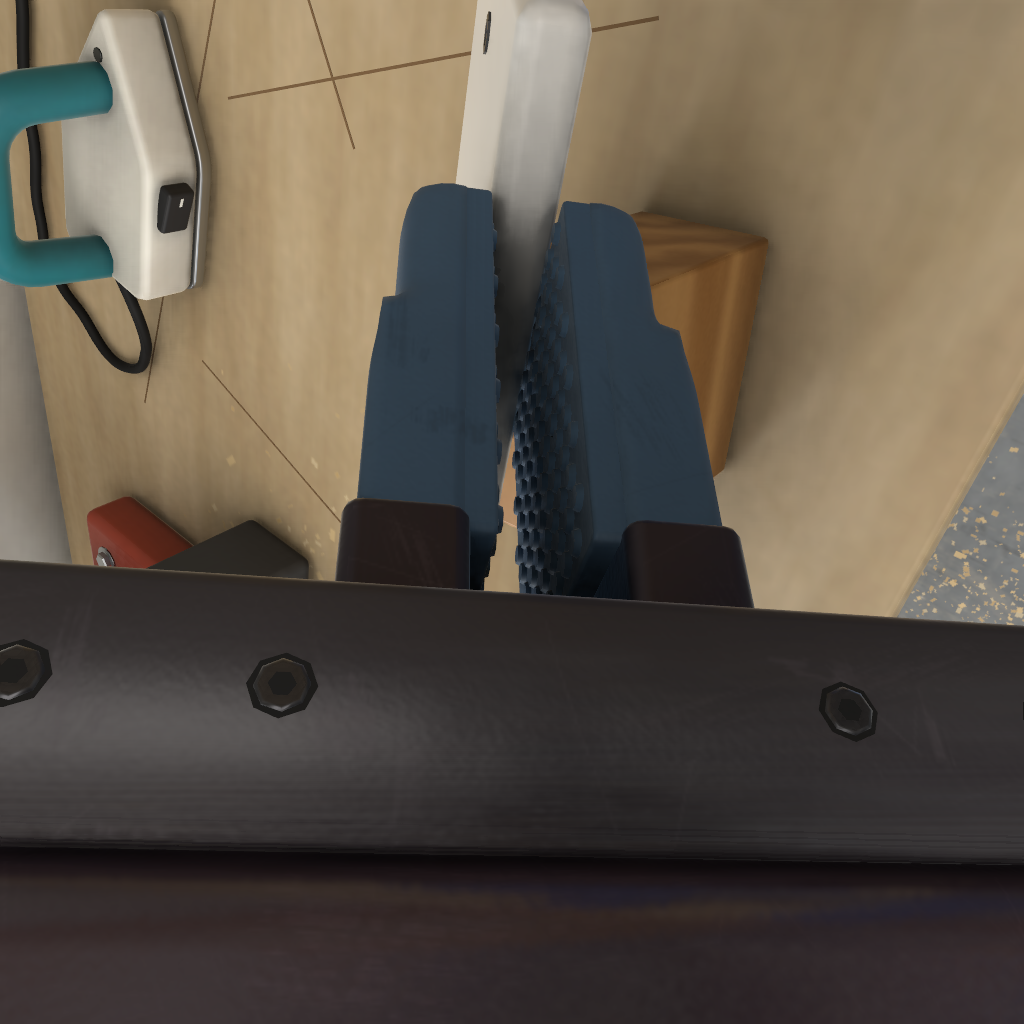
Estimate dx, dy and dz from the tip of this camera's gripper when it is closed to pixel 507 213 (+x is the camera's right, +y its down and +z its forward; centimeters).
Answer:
(0.1, -0.8, -1.4)

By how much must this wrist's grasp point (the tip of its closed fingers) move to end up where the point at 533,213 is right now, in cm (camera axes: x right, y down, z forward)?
(0.4, -0.8, -1.4)

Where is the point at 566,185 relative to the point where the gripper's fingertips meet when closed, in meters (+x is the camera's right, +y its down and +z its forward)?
(0.022, -0.096, 0.213)

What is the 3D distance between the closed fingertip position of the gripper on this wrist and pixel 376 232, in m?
0.310

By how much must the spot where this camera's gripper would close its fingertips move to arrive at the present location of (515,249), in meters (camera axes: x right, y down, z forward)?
(0.002, -0.005, -0.011)

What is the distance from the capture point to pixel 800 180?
11.27 inches

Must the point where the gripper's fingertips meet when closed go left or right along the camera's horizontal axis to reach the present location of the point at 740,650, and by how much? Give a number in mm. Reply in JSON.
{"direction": "right", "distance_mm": 19}

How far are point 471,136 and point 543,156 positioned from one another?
54 mm

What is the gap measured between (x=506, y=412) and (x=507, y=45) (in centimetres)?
4.9

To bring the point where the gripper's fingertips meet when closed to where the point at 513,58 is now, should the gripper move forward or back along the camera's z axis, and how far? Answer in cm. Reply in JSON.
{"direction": "back", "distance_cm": 2.4}

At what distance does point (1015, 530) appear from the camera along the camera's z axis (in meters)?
1.109

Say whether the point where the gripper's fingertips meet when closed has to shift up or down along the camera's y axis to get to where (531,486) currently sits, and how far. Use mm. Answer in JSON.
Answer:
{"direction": "down", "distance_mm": 27}

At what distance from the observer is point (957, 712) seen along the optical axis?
0.233ft

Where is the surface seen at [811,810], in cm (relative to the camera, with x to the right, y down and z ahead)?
(2.2, 2.2, 6.4)

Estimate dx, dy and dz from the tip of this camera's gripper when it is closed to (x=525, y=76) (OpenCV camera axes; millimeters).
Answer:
(3, -21, -24)

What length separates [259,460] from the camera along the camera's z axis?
0.555 meters

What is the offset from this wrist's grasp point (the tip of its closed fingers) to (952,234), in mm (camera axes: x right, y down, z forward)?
(133, -53, 137)

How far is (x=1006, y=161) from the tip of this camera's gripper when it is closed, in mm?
198

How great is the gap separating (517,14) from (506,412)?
0.173ft

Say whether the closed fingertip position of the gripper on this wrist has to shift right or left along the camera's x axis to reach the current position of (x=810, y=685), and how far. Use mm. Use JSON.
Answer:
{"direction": "right", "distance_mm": 25}
